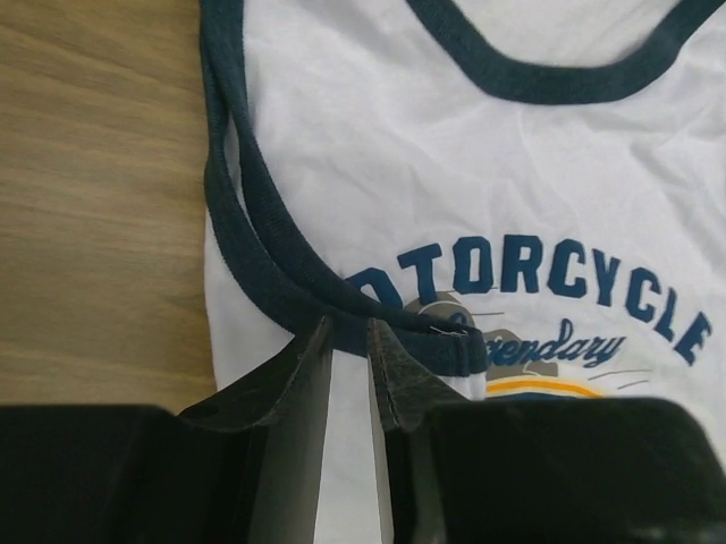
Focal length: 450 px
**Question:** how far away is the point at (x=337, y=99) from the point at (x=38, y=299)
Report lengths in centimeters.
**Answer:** Roughly 13.0 centimetres.

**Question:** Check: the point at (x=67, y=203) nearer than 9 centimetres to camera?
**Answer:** No.

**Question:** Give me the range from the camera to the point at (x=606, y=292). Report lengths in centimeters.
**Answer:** Roughly 21.1 centimetres.

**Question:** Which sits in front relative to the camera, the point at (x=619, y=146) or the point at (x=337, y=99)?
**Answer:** The point at (x=337, y=99).

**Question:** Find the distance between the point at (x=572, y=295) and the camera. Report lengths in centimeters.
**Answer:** Roughly 20.5 centimetres.

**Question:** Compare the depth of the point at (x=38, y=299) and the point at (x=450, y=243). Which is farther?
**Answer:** The point at (x=450, y=243).

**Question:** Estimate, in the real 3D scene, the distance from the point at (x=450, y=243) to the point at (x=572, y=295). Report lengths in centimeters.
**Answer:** Roughly 6.6 centimetres.

